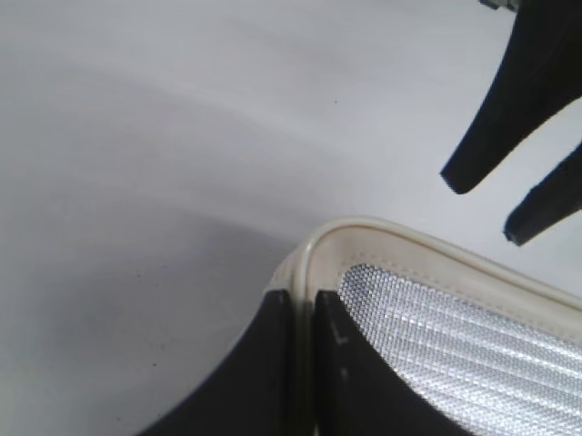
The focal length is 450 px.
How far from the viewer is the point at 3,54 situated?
290 mm

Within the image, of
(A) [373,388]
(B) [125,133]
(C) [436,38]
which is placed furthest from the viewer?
(C) [436,38]

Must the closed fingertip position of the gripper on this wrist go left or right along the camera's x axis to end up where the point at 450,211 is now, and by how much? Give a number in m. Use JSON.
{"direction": "right", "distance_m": 0.112}

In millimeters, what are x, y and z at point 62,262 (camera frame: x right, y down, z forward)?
(-126, 33, 249)

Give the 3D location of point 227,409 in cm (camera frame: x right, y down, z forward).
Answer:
(-1.0, 3.1, 6.8)

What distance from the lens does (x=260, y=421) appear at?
0.064 metres

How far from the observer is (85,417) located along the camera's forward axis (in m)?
0.225

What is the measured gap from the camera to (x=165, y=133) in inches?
11.54

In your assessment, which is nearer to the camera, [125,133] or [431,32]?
[125,133]

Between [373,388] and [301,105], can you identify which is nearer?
[373,388]

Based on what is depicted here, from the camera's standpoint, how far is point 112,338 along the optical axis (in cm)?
24.0

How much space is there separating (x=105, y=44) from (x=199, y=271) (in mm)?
171

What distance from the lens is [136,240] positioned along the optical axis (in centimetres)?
26.3

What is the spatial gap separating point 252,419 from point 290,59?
30.8 centimetres

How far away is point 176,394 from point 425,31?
1.097 feet

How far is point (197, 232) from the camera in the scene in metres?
0.273

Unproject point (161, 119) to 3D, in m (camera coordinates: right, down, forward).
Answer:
(-0.086, -0.055, 0.296)

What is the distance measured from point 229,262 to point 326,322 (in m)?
0.178

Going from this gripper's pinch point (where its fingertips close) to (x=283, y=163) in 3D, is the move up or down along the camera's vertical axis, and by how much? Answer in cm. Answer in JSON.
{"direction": "up", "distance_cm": 6.2}

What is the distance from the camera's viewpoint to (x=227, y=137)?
302mm

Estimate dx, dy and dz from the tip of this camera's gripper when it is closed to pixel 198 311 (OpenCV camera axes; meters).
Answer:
(-0.055, 0.026, 0.135)

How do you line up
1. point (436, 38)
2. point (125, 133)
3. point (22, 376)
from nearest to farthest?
1. point (22, 376)
2. point (125, 133)
3. point (436, 38)

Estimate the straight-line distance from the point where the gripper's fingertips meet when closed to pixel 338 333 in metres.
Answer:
0.029

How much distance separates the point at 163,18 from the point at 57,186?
0.145 metres

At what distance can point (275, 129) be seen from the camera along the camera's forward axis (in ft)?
1.027

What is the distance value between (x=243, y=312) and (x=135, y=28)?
21.2cm

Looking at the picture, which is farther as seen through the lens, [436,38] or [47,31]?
[436,38]
